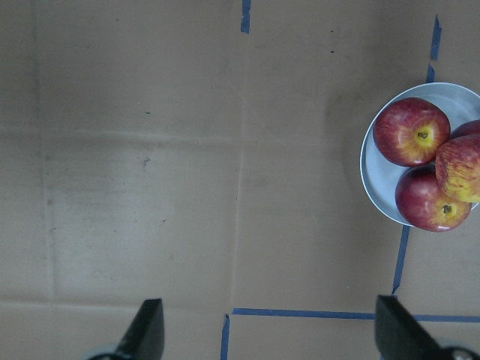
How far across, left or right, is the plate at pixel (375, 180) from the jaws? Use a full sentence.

In the left-right direction, the plate at pixel (375, 180) is displaced from the claw by 160 mm right.

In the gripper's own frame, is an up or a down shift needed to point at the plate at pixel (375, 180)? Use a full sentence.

In the gripper's frame, pointing straight at the plate at pixel (375, 180) requires the gripper to move up.

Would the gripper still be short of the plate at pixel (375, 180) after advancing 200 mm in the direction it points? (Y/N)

Y

